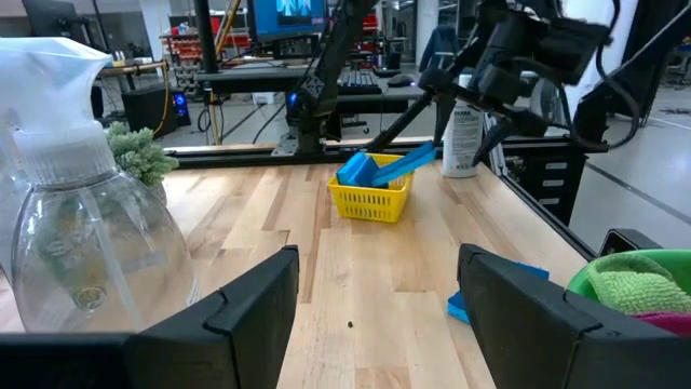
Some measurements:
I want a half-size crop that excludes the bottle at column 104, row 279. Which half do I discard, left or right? Left.
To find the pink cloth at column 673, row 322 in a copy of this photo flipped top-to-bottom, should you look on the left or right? Right.
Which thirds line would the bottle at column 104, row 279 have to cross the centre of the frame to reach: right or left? Right.
